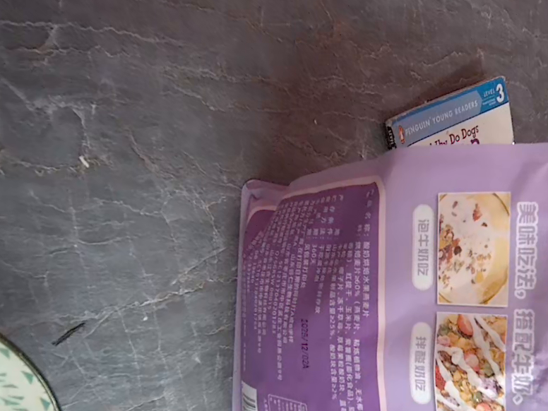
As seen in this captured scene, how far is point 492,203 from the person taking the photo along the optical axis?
0.543 ft

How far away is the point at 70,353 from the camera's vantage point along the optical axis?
0.24m

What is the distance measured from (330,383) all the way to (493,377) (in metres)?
0.07

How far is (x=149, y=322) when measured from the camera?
26.3cm

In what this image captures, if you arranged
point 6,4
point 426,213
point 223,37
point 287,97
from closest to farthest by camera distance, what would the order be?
point 426,213
point 6,4
point 223,37
point 287,97

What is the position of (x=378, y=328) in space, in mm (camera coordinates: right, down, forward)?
(42, 46, 183)

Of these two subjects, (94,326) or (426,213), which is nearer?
(426,213)

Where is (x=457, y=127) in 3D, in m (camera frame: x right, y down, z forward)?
(0.160, -0.063, 0.402)

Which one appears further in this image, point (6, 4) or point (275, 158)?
point (275, 158)

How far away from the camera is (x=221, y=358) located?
283mm

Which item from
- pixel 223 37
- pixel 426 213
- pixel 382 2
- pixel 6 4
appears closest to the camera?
pixel 426 213

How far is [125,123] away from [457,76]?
0.29m

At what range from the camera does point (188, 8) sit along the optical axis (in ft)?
0.94

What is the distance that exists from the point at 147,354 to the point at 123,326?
0.062 feet

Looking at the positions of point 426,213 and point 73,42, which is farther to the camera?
point 73,42

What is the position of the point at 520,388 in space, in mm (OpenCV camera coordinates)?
(85, 60, 147)

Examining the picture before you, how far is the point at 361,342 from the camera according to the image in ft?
0.61

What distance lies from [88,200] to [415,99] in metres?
0.26

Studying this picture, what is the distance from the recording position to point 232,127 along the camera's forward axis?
0.30 meters

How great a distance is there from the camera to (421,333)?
0.17 m

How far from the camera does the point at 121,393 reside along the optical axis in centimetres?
25.2

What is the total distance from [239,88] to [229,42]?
0.91 inches

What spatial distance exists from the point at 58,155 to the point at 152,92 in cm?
5.5
